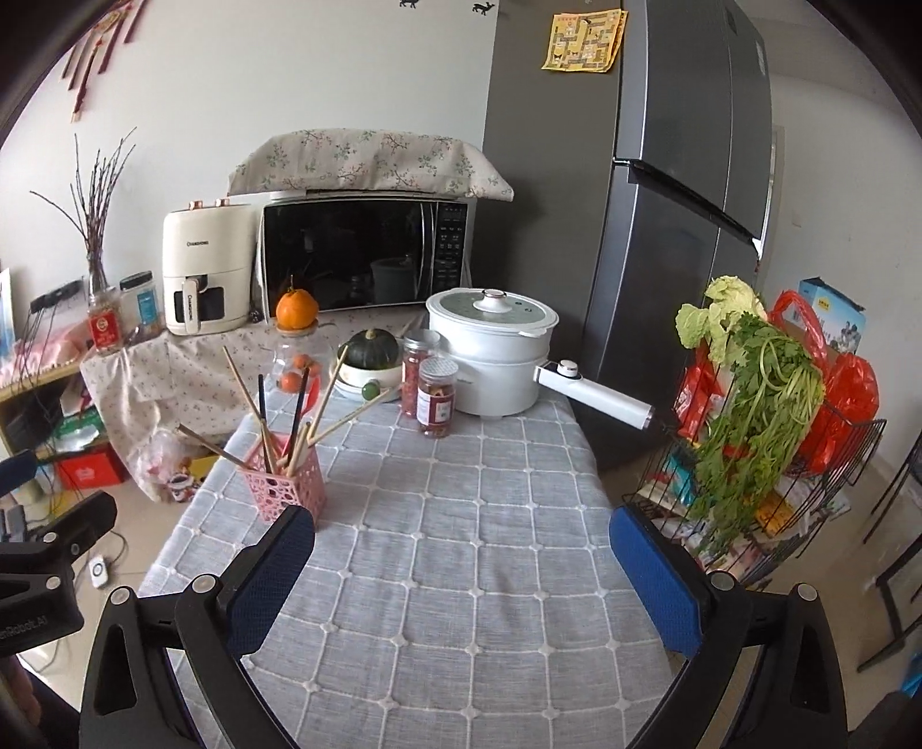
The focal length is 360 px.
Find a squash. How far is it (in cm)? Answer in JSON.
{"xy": [373, 350], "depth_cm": 61.1}
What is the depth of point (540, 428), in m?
0.61
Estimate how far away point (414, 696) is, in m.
0.23
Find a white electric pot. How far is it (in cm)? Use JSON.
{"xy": [497, 334], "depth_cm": 52.7}
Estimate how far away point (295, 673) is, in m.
0.23
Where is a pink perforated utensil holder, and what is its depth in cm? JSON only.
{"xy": [274, 492], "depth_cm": 34.7}
